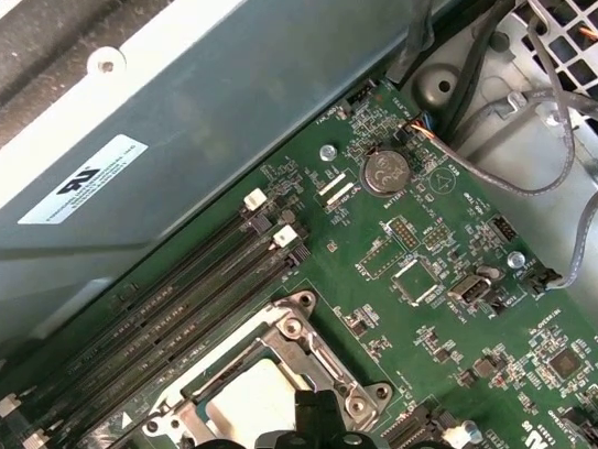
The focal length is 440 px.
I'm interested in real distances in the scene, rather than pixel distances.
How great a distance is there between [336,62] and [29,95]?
0.413 ft

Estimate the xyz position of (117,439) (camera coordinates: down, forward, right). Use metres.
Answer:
(0.102, 0.201, -0.086)

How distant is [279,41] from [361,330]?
0.453ft

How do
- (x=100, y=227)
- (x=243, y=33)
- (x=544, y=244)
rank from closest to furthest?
(x=243, y=33)
(x=100, y=227)
(x=544, y=244)

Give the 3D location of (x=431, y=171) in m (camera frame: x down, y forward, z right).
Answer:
(-0.025, 0.207, 0.062)

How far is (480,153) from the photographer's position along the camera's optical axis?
223 millimetres

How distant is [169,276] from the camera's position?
200 millimetres

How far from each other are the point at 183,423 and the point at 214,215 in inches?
3.77

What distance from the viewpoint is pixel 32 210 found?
0.091 m

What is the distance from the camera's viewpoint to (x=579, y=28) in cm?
18.1

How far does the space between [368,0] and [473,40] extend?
0.120 meters

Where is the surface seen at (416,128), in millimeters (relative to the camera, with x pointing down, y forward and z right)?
(-41, 189, 51)

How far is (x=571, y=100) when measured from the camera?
0.674 feet

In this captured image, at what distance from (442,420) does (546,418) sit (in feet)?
0.182

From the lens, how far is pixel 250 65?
0.358 feet

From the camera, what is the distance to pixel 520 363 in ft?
0.670

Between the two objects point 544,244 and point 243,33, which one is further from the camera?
point 544,244

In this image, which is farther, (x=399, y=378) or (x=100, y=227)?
(x=399, y=378)

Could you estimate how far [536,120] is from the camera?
0.223 meters

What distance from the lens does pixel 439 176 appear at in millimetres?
207

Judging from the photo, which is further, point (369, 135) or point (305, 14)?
point (369, 135)

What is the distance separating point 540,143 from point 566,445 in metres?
0.145

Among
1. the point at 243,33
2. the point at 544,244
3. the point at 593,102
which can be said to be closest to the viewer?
the point at 243,33
